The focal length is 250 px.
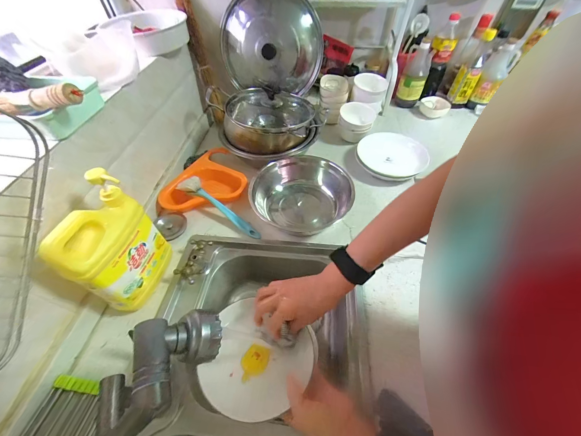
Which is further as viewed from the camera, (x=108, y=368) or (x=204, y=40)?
(x=204, y=40)

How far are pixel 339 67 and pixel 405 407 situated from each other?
43.63 inches

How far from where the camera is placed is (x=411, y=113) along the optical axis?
0.931 m

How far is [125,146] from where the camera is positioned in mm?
550

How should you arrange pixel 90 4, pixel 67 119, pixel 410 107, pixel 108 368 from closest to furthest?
pixel 67 119
pixel 108 368
pixel 90 4
pixel 410 107

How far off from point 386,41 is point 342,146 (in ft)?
1.825

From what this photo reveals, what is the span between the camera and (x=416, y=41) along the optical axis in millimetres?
832

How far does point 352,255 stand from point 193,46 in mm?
792

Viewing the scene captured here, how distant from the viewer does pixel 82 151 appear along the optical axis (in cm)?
43.6

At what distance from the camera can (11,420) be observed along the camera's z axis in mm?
359

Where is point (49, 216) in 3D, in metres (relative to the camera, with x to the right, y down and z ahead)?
(-0.373, -0.002, 0.382)

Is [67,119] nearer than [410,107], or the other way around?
[67,119]

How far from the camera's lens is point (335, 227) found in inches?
24.01

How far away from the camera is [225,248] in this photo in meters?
0.587

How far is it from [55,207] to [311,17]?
0.761 metres

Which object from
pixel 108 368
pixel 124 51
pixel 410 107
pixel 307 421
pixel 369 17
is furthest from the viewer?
pixel 410 107

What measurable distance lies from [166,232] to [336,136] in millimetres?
629

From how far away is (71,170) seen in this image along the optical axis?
42.1 centimetres

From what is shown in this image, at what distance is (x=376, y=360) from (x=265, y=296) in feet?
0.744

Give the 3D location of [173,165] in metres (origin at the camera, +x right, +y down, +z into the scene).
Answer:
(-0.337, -0.150, 0.712)

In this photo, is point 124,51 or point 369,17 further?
point 369,17

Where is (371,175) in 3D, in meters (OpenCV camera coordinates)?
(0.234, -0.124, 0.717)

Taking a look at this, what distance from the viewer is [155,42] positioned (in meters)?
0.576
